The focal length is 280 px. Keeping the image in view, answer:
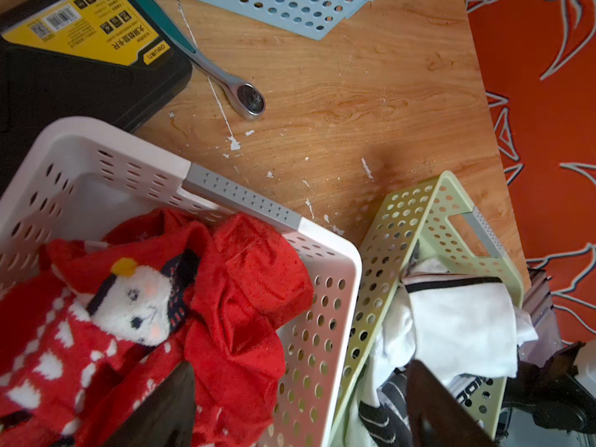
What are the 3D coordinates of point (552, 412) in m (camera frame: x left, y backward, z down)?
(-0.309, -0.349, 0.215)

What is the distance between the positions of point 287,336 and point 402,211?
17.4 cm

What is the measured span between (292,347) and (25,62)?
27.0cm

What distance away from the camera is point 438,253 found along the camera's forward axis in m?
0.405

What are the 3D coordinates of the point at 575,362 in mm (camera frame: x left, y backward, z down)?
(-324, -333, 152)

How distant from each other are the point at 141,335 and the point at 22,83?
0.162 metres

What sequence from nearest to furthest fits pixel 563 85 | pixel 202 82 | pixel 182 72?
pixel 182 72, pixel 202 82, pixel 563 85

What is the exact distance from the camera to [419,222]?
0.273 metres

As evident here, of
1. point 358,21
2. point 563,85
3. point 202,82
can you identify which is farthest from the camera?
point 563,85

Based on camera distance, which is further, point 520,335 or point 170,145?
point 520,335

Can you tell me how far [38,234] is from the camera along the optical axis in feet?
0.537

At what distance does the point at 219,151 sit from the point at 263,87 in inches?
3.34

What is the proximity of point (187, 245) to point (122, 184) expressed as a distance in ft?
0.261

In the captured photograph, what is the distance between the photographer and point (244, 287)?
0.202m

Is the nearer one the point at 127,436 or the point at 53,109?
the point at 127,436

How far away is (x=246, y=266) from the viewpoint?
200 mm

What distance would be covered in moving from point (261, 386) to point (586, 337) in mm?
758

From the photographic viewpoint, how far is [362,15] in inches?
14.86

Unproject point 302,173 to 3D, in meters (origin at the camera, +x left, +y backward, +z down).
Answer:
(-0.005, -0.305, -0.051)

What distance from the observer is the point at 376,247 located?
30.6cm

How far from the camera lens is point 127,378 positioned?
0.154m

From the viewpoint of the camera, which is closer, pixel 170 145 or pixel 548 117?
pixel 170 145

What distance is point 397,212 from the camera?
0.321 m
